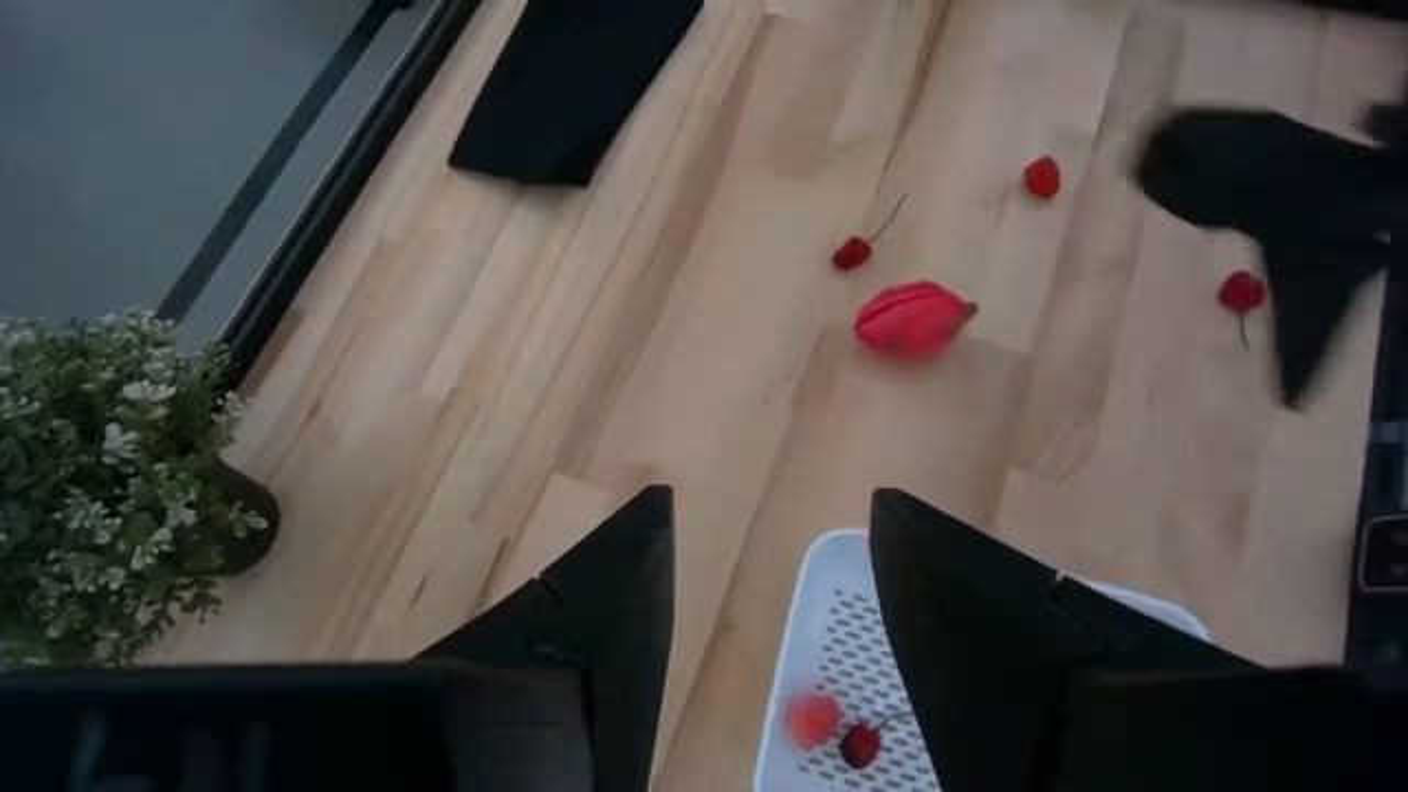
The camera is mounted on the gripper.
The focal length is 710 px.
The physical width of the small red cherry at 815,711 comes out to 3.1 centimetres.
